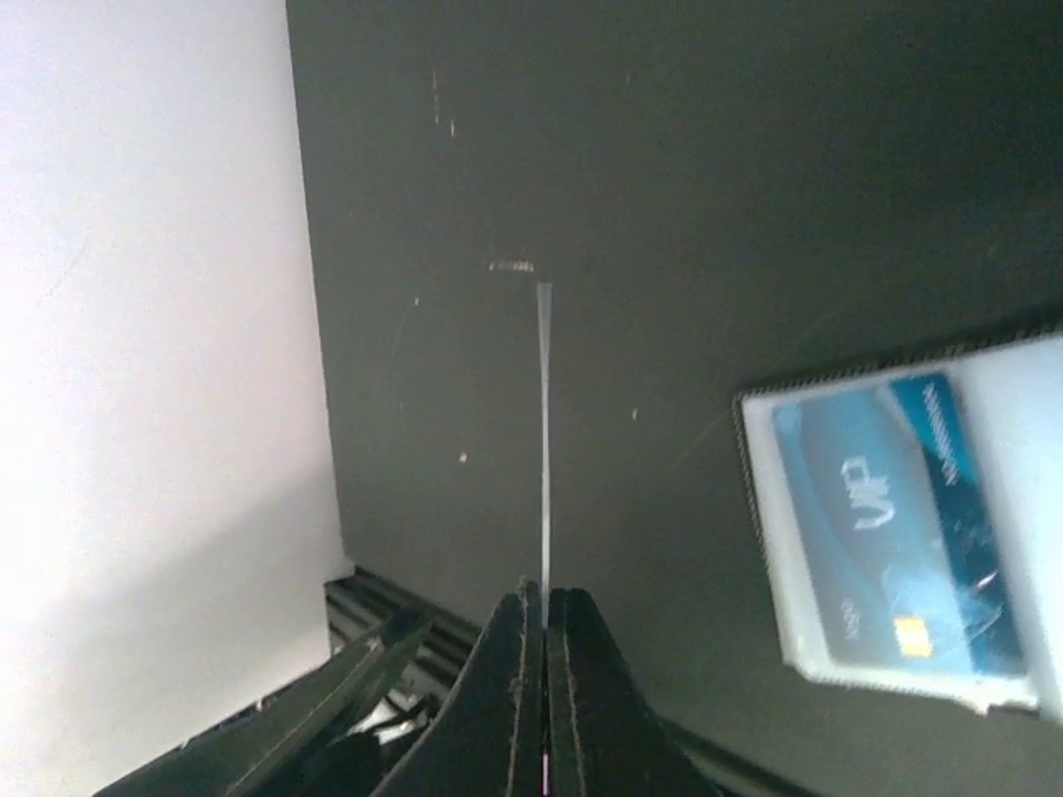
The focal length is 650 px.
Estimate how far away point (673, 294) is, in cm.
26.4
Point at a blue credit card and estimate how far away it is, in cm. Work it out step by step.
Location: (899, 543)
Edge pixels: (861, 387), (930, 671)
Span in the image = √((930 - 861)² + (671 - 387)²) = 292 px
True span ≈ 8.5 cm
Depth = focal length × true span / span in the image = 650 × 8.5 / 292 = 18.9 cm
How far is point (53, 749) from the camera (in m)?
0.541
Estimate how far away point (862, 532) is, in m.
0.198
